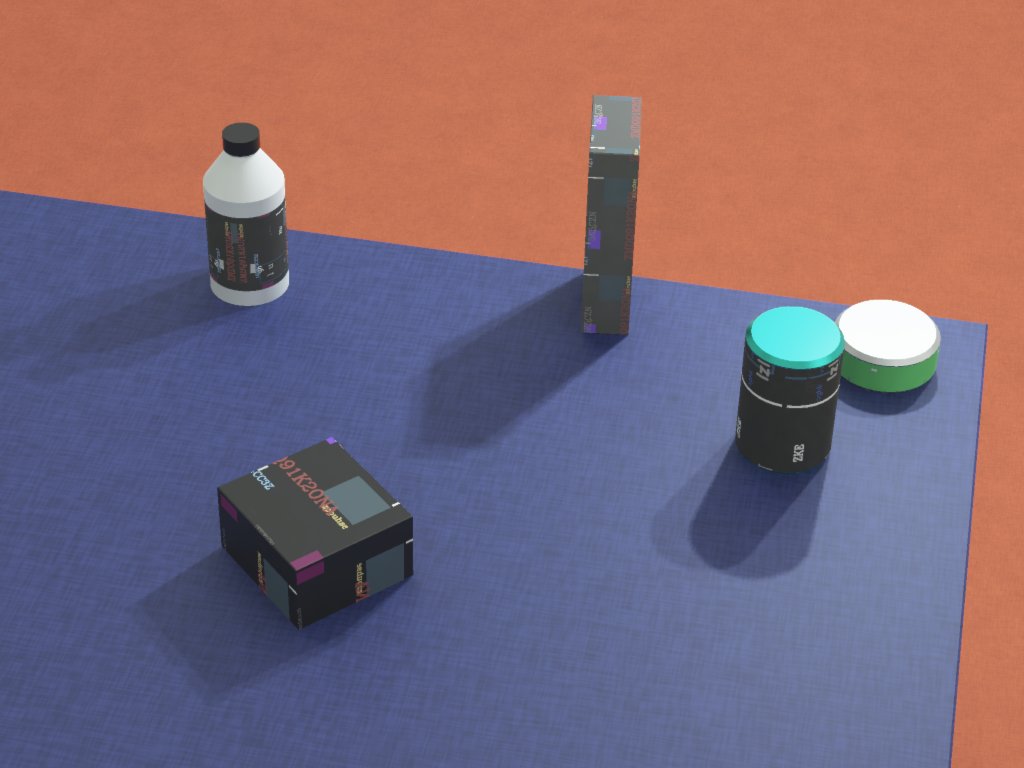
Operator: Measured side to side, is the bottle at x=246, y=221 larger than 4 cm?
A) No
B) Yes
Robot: B
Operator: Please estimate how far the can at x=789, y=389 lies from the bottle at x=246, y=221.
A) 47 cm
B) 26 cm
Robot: A
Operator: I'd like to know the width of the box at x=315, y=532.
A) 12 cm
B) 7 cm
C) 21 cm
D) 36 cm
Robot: A
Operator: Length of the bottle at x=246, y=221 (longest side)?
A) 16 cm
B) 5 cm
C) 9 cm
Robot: A
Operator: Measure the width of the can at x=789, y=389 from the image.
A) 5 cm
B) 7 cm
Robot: B
